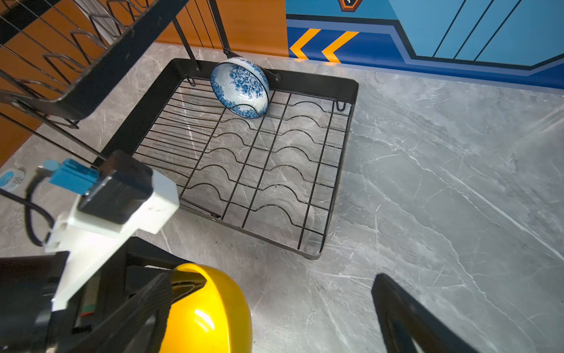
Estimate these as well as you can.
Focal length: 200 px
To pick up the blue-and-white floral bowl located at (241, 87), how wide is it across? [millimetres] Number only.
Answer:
116
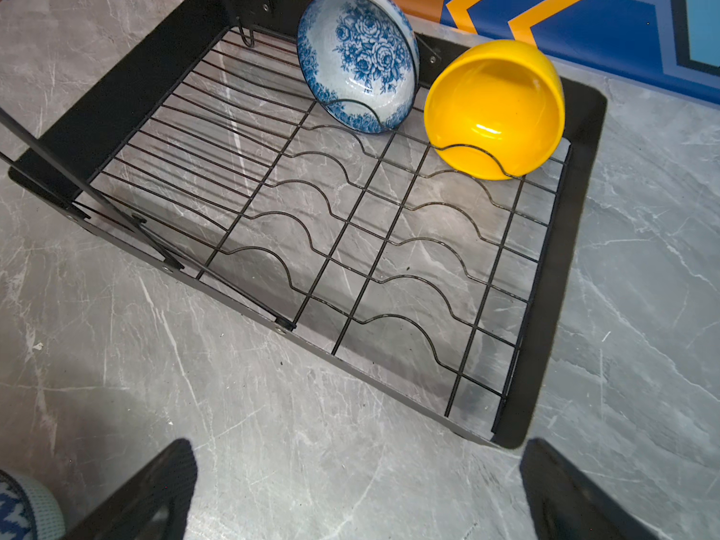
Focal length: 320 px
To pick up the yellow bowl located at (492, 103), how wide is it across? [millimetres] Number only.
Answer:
109
